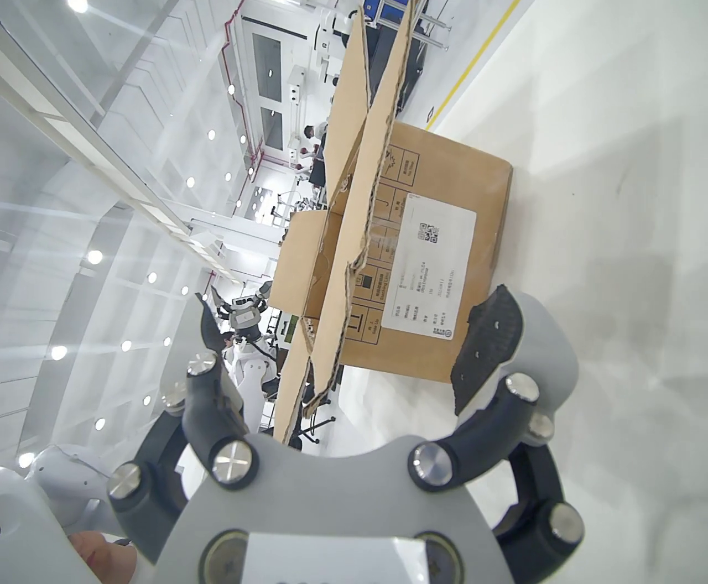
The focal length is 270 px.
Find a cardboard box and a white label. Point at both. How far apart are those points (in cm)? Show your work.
Cardboard box: at (382, 276), depth: about 24.4 cm
White label: at (431, 258), depth: about 25.1 cm
Offset across the image: about 5.2 cm
Depth offset = 25.1 - 24.4 = 0.7 cm
Distance = sqrt(offset across the image^2 + depth offset^2) = sqrt(5.2^2 + 0.7^2) = 5.2 cm
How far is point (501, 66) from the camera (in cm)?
31.2
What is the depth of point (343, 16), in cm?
344.3
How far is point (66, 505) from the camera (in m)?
0.38
